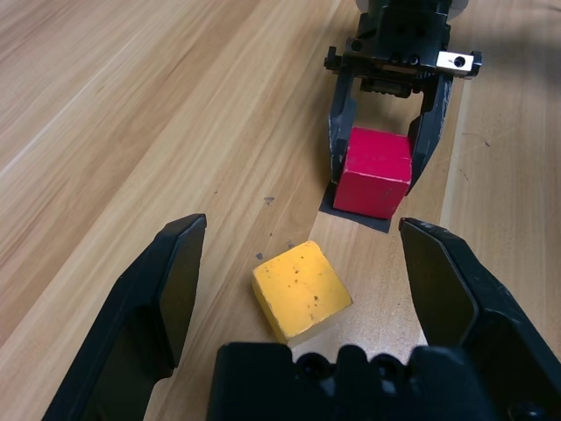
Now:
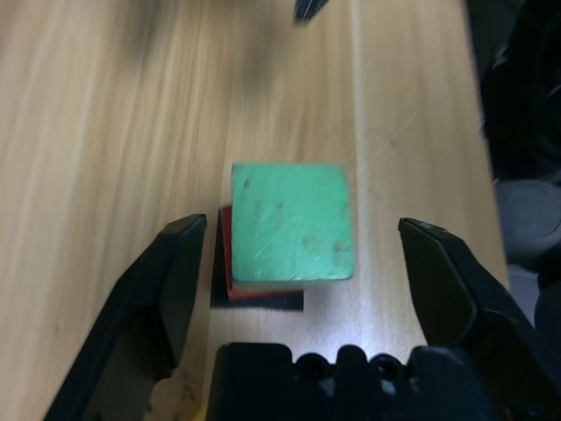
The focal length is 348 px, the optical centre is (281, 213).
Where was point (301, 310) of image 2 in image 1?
[386, 232]
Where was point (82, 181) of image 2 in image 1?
[253, 121]
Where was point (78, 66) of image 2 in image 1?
[267, 61]
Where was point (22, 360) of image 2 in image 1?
[192, 206]
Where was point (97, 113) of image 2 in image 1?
[272, 87]
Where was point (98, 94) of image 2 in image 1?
[275, 77]
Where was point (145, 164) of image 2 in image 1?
[295, 120]
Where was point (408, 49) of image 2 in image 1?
[513, 87]
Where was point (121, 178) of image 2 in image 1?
[277, 124]
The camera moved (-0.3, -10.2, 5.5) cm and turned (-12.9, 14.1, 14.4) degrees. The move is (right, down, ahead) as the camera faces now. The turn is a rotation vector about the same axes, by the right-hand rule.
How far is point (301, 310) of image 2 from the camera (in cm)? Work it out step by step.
In image 1: (386, 232)
Lens distortion: small
With the camera's turn undone = (386, 232) rotated by (12.9, -14.1, -14.4) degrees = (291, 139)
Shift in y = 139 - 310 = -171 px
Pixels from centre = 139 - 213 = -74 px
Depth = (focal length * move down - pixels from centre * move ahead) / shift = (348 * (-10.2) - (-74) * 5.5) / (-171) = (-3549.6 - (-407)) / (-171) = -3142.6 / (-171) = 18.4 cm
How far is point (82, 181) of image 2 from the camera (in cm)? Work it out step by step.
In image 1: (253, 121)
Lens distortion: small
With the camera's turn undone = (253, 121) rotated by (12.9, -14.1, -14.4) degrees = (120, 45)
Shift in y = 45 - 181 = -136 px
Pixels from centre = 45 - 213 = -168 px
Depth = (focal length * move down - pixels from centre * move ahead) / shift = (348 * (-10.2) - (-168) * 5.5) / (-136) = (-3549.6 - (-924)) / (-136) = -2625.6 / (-136) = 19.3 cm
